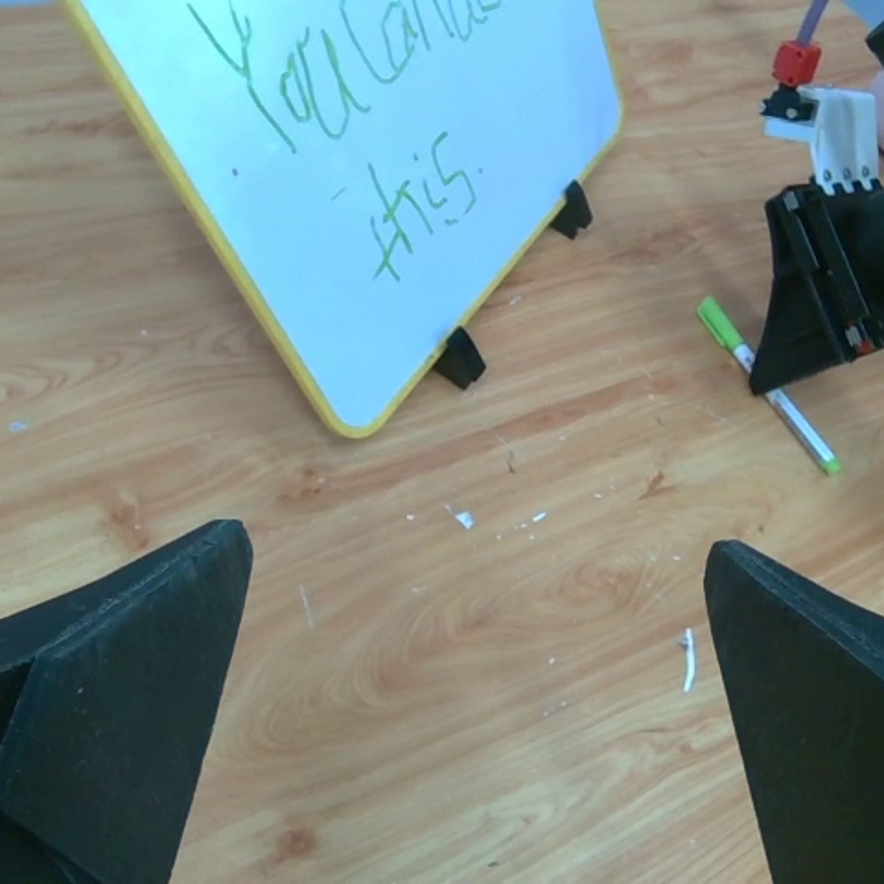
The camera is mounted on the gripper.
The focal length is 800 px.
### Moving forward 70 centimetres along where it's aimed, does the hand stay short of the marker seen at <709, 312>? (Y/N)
N.

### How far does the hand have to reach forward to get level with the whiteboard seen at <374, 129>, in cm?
28.2 centimetres.

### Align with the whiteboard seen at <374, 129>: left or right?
Left.

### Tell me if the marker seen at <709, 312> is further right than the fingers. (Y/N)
Y.

